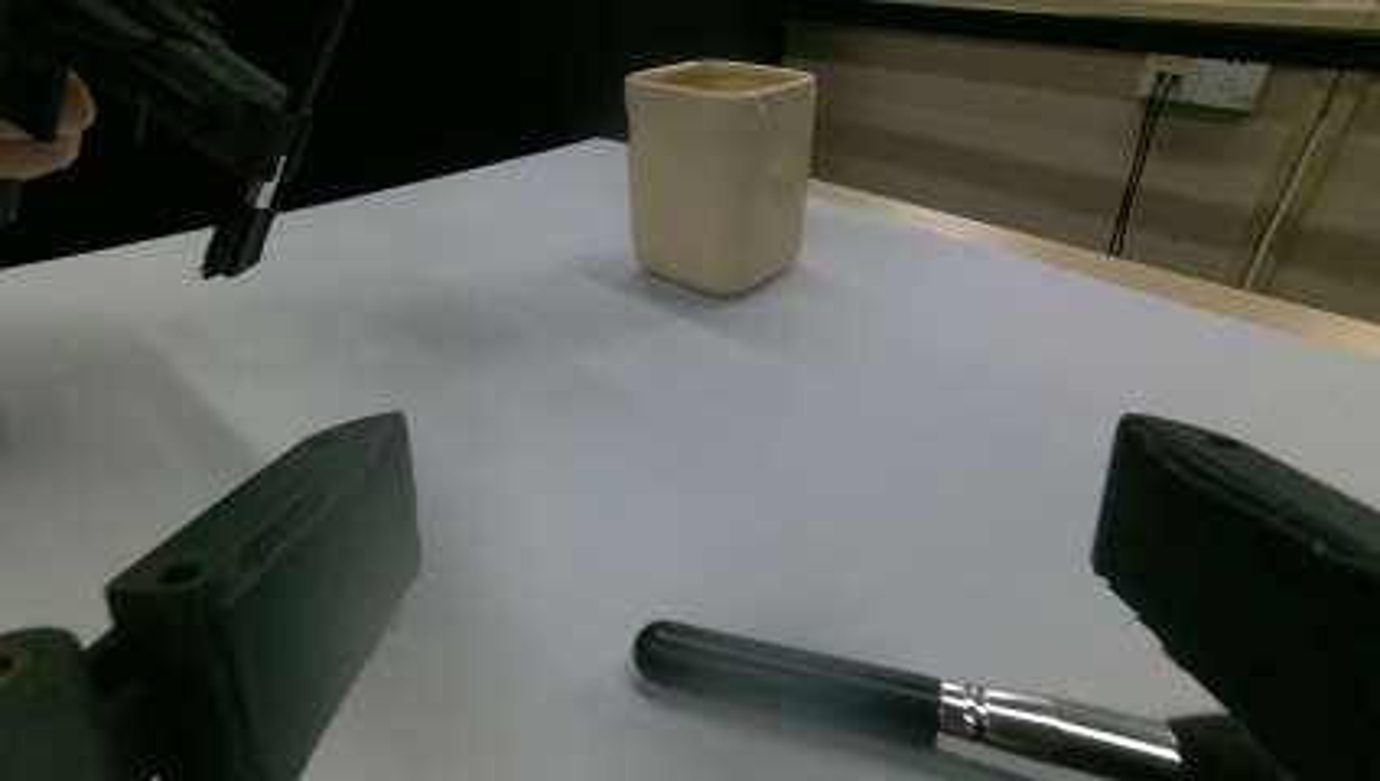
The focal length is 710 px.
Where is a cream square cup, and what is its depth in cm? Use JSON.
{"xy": [720, 115], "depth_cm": 33.3}
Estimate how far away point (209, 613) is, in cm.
5.4
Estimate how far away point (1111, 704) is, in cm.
18.7
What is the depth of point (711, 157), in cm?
34.5
